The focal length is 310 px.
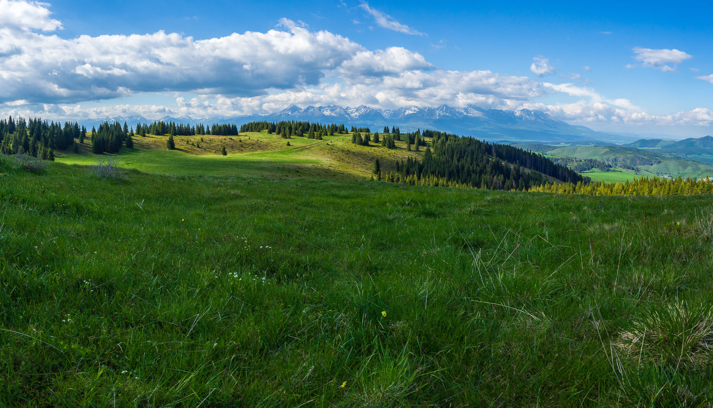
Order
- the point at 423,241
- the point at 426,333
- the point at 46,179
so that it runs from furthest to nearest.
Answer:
the point at 46,179 → the point at 423,241 → the point at 426,333

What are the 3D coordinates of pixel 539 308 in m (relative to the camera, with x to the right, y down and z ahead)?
(1.74, 1.00, 2.96)

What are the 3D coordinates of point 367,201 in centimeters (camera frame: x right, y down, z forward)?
(44, -8, 1255)

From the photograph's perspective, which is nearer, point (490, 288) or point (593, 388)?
point (593, 388)

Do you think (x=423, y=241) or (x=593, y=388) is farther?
(x=423, y=241)

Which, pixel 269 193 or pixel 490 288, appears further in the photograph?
pixel 269 193

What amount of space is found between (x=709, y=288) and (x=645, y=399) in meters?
2.39

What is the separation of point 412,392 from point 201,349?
1544 millimetres

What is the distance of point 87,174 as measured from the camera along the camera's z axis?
13.2 metres

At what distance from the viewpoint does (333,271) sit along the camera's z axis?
438 centimetres

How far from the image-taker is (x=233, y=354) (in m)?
2.31

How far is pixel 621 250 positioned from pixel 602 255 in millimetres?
351

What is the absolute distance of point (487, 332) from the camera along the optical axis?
2562 mm

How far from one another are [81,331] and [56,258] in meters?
1.79

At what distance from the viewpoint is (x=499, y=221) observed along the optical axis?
814cm

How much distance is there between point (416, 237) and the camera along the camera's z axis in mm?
6773

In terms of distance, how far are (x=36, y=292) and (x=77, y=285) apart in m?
0.29

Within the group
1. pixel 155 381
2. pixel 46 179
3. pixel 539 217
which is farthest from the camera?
pixel 46 179

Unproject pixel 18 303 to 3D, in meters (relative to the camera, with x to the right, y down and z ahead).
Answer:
(-2.91, 0.86, 2.67)

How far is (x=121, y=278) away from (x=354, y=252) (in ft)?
10.2

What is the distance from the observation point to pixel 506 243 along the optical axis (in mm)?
4832

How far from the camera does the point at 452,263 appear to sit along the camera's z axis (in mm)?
4293

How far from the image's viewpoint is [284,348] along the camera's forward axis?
239 centimetres
